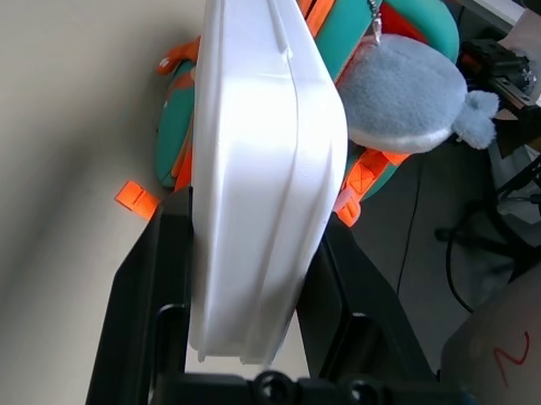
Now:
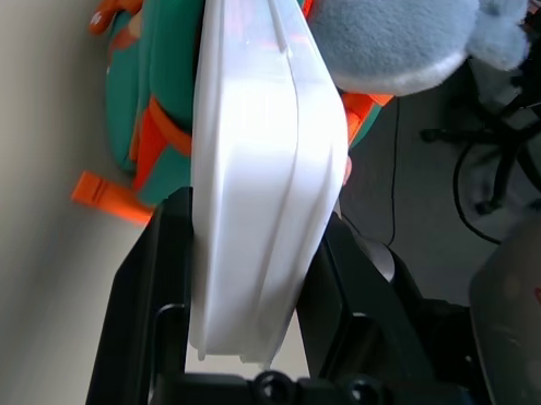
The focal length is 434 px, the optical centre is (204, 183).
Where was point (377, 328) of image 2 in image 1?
on the gripper
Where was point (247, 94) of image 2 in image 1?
moved
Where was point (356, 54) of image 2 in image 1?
[372, 117]
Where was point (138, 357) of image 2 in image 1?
on the gripper
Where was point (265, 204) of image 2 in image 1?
moved
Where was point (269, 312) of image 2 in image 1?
on the gripper
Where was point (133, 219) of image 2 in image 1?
hidden
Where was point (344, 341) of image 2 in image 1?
on the gripper
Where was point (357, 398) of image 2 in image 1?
on the gripper
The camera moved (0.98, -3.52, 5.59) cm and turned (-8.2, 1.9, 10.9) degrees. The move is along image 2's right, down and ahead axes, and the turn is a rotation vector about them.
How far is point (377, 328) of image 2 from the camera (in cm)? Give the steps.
In image 1: it moves with the camera, so can't triangulate
Estimated depth: about 8.0 cm
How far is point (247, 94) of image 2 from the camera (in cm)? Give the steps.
In image 1: it moved, so can't triangulate
Estimated depth: about 8.2 cm
